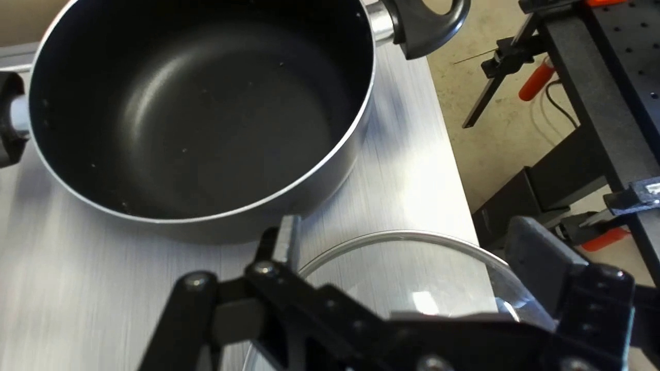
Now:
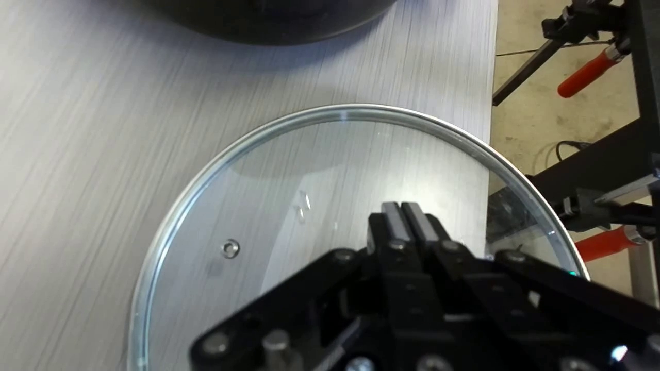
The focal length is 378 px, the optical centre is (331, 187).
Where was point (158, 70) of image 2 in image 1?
hidden
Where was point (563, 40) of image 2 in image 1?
[503, 74]
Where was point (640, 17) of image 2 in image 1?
[558, 54]
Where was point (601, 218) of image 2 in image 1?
[590, 235]
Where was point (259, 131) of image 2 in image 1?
hidden
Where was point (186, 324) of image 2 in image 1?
out of view
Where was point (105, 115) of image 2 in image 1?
hidden
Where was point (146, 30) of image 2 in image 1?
[184, 245]
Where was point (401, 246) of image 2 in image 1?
on the gripper
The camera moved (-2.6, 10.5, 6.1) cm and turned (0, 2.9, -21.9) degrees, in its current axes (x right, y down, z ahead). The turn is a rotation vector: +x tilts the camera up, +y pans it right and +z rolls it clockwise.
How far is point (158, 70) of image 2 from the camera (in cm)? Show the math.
Match in image 1: hidden, so can't triangulate
Estimated depth ~ 25.2 cm
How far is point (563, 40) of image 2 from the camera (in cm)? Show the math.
Match in image 1: (503, 74)
Lens distortion: small
Without the rotation = (503, 74) rotated by (0, -2.9, 21.9) degrees = (510, 144)
Parallax in y = 144 - 40 = 104 px
Pixels from centre = 144 - 187 = -43 px
Depth = (focal length * move down - pixels from centre * move ahead) / parallax = (378 * 10.5 - (-43) * 6.1) / 104 = (3969 - (-262.3)) / 104 = 4231.3 / 104 = 40.7 cm
